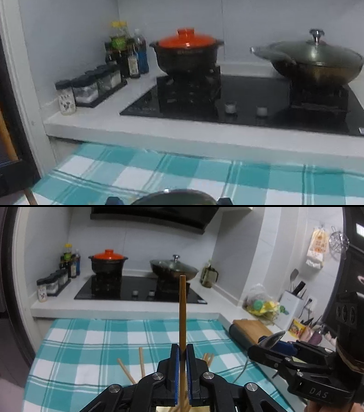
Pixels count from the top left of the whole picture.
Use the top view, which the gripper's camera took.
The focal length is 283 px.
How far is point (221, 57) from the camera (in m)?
1.148
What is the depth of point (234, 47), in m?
1.108
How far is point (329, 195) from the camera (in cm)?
51.5
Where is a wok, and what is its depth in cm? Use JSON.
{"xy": [310, 61], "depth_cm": 65.6}
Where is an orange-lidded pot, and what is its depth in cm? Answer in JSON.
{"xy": [185, 53], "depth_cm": 84.4}
